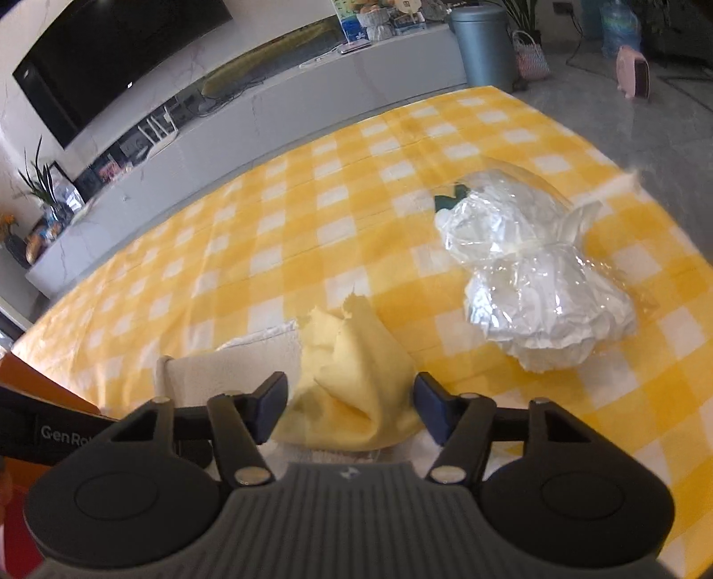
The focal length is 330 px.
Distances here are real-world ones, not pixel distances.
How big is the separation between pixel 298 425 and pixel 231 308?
0.150 metres

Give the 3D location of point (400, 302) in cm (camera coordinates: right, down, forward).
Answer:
(3.0, 0.1, 20.2)

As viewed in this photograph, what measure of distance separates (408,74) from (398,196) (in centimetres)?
133.6

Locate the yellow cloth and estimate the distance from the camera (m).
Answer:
(351, 387), 0.118 m

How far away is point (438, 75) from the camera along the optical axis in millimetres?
1224

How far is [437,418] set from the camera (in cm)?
9.9

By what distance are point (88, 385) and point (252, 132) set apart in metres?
1.371

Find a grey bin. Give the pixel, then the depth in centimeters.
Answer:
(481, 45), 95.7 centimeters

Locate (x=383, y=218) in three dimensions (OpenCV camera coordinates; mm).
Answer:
(25, -63, 250)

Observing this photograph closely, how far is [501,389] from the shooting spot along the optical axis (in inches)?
5.96

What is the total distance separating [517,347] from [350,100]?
58.18 inches

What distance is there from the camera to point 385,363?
125 millimetres

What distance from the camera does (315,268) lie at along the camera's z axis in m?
0.245

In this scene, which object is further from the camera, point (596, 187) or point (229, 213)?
point (229, 213)

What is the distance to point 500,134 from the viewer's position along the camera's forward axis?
0.883 feet

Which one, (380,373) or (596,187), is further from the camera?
(596,187)

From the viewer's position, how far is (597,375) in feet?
0.439

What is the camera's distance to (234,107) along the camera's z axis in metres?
1.228

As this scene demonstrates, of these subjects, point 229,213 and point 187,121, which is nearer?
point 229,213
